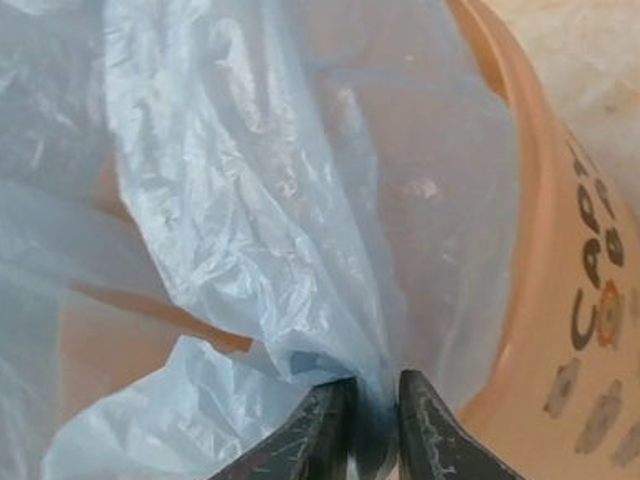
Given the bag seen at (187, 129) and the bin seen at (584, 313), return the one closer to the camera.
bag
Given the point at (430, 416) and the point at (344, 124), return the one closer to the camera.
point at (430, 416)
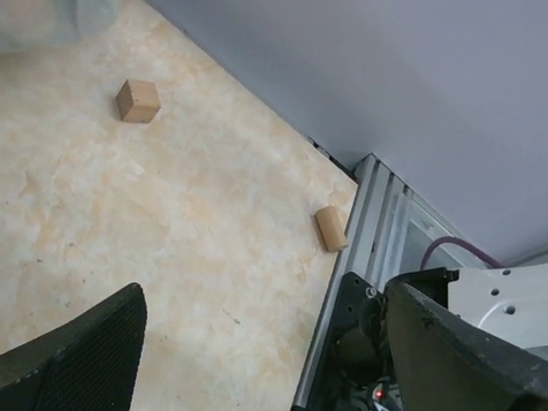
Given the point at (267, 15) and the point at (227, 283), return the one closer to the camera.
point at (227, 283)
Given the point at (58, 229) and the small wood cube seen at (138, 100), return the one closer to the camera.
point at (58, 229)
